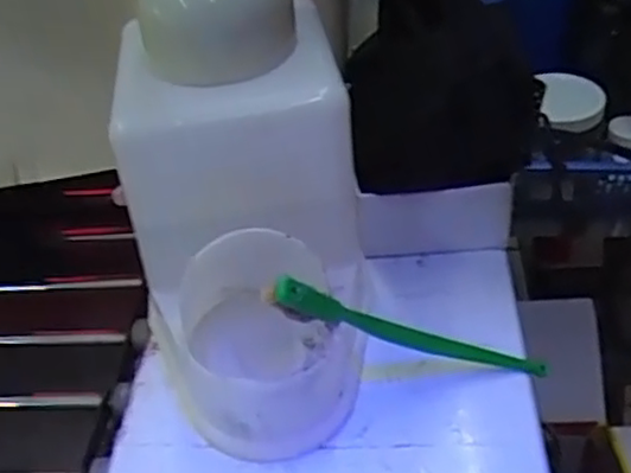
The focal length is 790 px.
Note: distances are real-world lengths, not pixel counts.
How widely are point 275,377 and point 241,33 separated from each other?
7.61 inches

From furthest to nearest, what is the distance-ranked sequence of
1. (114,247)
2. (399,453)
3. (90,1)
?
1. (114,247)
2. (90,1)
3. (399,453)

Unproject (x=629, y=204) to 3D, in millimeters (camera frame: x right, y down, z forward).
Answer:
(346, -36, 906)

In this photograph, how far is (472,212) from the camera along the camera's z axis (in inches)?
20.87

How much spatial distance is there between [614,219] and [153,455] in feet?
2.17

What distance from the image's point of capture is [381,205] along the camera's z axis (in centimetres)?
52.4

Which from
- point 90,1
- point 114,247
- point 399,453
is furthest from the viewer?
point 114,247

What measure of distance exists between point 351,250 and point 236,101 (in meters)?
0.12

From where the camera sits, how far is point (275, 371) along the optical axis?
17.42 inches

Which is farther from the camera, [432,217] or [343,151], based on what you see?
[432,217]

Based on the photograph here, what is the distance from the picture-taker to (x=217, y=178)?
0.43m

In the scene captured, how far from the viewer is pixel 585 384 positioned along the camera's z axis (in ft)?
3.47

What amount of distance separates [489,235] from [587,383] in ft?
1.98

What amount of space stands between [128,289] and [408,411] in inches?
10.02

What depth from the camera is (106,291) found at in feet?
1.99

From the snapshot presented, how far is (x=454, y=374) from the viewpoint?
46.6 centimetres

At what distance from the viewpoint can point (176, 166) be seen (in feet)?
1.39

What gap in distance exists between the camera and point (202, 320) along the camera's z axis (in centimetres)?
46.4

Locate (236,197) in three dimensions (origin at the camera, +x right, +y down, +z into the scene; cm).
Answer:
(-4.4, -2.2, 44.1)

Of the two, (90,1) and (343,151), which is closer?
(343,151)

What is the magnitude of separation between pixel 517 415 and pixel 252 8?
0.885ft

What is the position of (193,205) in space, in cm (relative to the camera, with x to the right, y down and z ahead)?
(-6.8, -1.7, 43.6)

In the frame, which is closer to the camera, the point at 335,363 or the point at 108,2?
the point at 335,363
